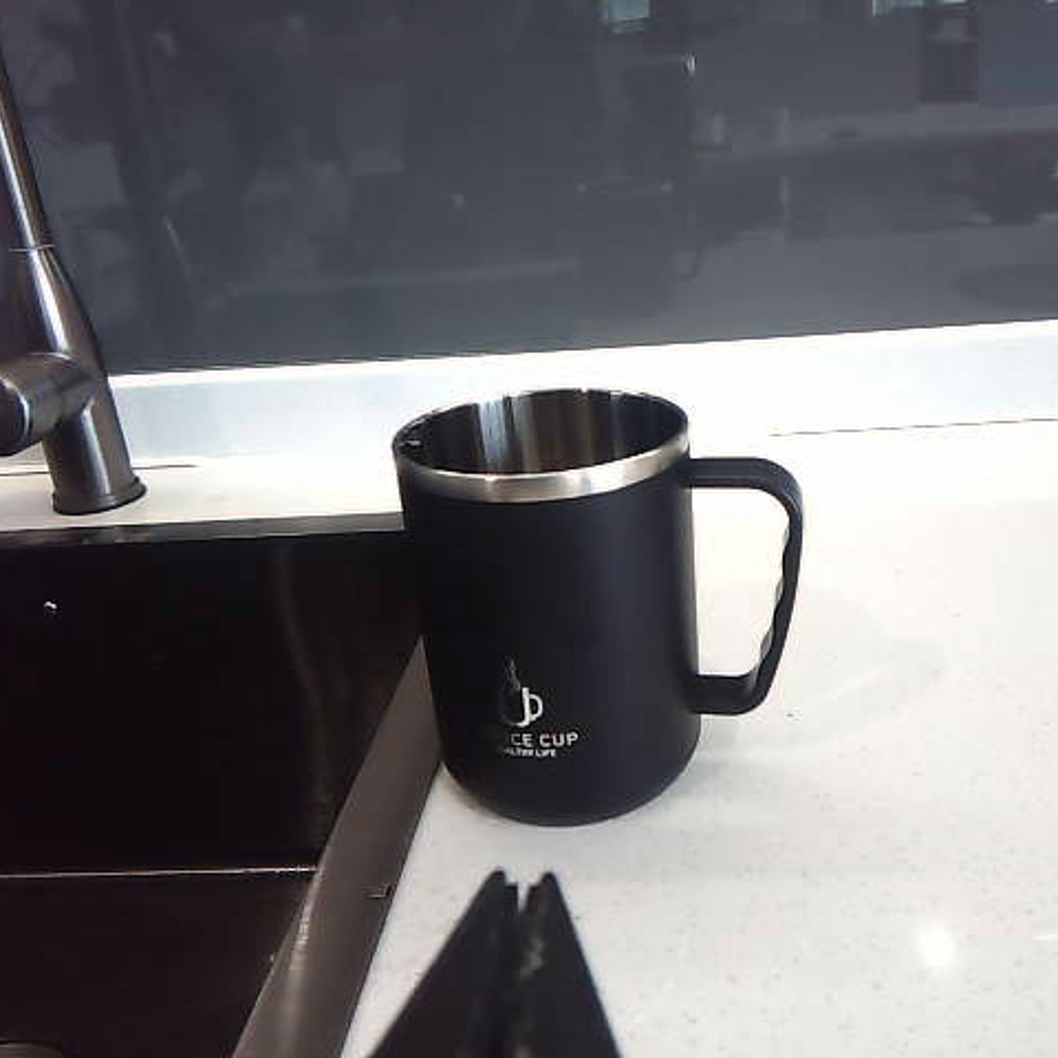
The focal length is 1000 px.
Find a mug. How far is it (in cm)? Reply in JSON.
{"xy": [547, 602], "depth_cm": 25.8}
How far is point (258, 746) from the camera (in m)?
0.53
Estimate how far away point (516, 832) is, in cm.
28.9
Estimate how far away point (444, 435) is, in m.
0.30
